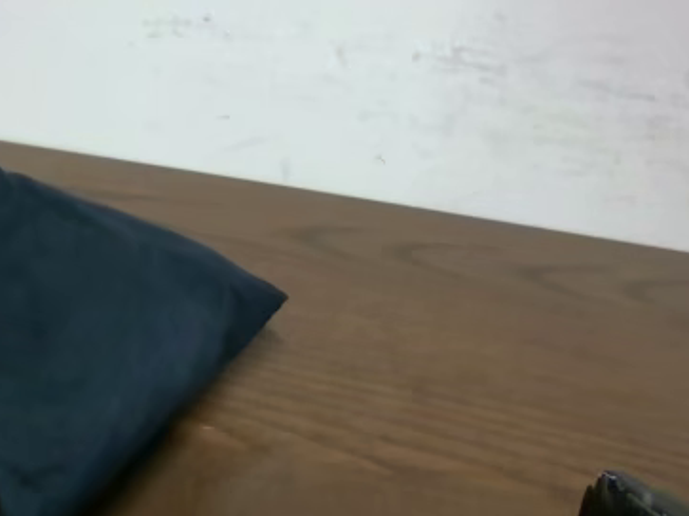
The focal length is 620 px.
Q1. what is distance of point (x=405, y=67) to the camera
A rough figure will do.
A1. 56 cm

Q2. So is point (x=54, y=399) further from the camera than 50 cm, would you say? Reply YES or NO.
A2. NO

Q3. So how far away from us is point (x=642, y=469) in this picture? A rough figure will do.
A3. 36 cm

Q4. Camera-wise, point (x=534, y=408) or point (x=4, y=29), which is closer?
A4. Point (x=534, y=408)

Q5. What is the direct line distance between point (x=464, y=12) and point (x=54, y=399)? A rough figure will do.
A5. 46 cm

